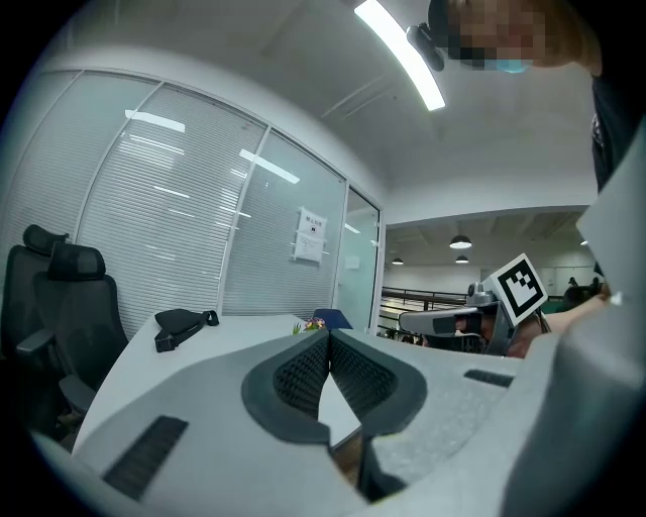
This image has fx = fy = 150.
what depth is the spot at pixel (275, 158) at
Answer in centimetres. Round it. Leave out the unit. 116
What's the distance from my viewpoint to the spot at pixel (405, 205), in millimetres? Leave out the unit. 2289
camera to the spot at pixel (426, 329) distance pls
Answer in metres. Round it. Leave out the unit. 0.16
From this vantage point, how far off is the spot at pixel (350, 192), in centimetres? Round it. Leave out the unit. 191
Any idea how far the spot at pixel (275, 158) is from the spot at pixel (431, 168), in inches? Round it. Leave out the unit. 97
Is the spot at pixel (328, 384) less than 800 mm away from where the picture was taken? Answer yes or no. Yes
